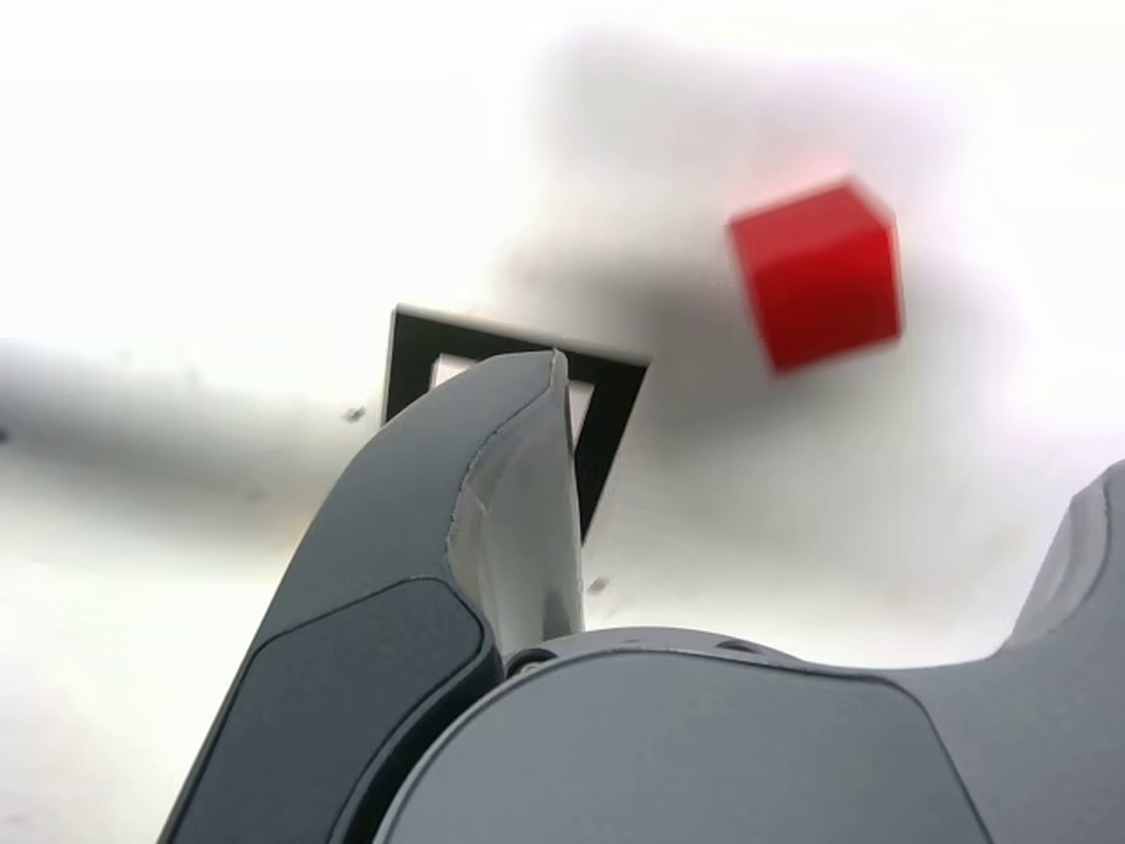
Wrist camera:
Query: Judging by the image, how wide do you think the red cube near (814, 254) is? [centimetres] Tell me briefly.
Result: roughly 4.3 cm
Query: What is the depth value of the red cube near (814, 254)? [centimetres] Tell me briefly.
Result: The red cube near (814, 254) sits about 20.0 cm away.
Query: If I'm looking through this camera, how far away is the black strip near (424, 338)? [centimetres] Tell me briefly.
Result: Close to 25.9 cm.
